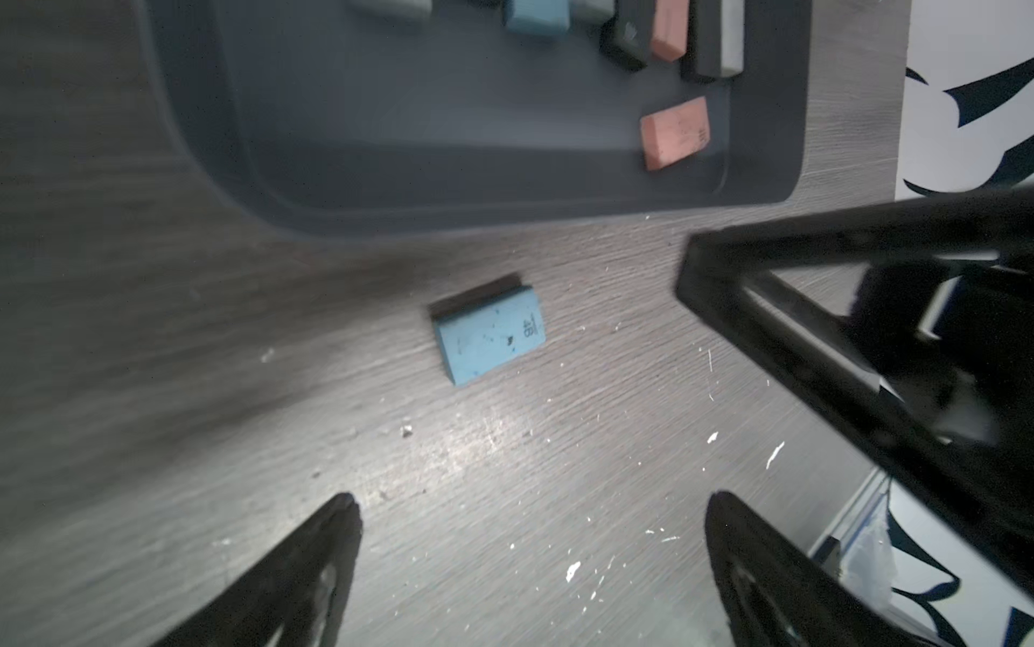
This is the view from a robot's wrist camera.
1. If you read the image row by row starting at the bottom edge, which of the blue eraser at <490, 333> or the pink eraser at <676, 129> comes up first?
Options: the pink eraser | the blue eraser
the blue eraser
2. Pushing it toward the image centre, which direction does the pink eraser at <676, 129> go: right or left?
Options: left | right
left
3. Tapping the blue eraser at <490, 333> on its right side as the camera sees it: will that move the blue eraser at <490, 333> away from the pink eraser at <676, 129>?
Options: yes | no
yes
